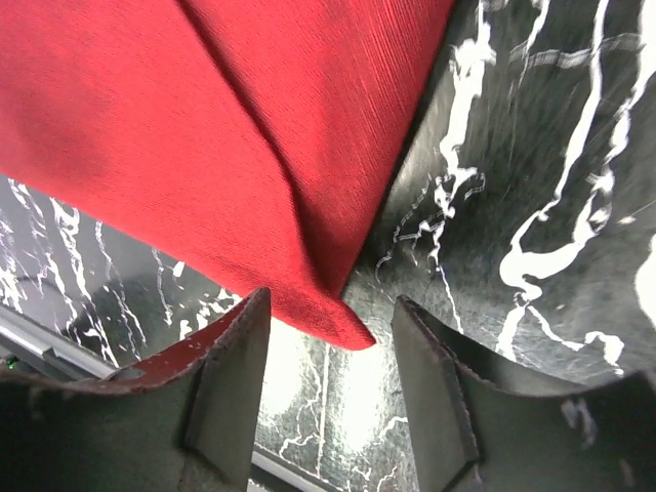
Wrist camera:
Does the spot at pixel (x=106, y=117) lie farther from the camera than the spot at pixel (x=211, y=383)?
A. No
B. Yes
B
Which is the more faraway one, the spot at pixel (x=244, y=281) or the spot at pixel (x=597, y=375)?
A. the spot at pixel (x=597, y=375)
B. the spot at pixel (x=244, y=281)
B
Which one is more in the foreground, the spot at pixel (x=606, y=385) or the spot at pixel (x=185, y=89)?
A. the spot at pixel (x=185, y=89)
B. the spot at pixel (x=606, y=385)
B
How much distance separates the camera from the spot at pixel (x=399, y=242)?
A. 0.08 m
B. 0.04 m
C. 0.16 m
C
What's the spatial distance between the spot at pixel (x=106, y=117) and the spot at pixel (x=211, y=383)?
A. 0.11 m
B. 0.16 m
B
